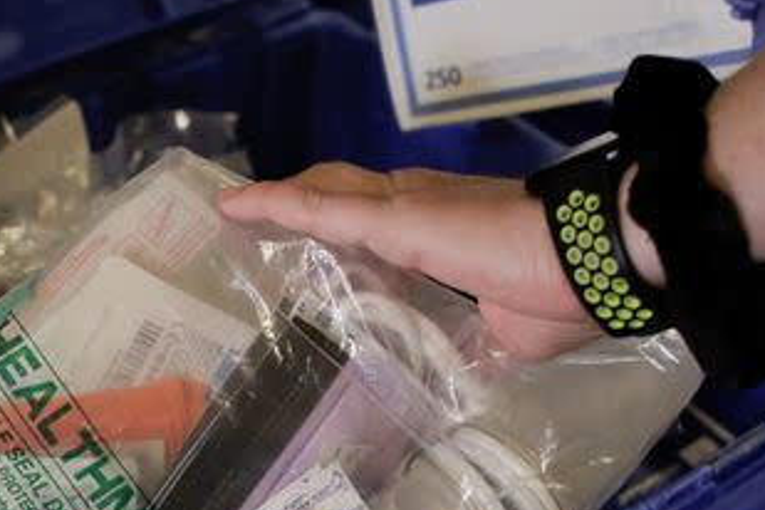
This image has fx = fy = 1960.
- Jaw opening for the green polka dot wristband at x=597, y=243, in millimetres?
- 21 millimetres
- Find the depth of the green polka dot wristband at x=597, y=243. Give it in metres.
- 0.615 metres
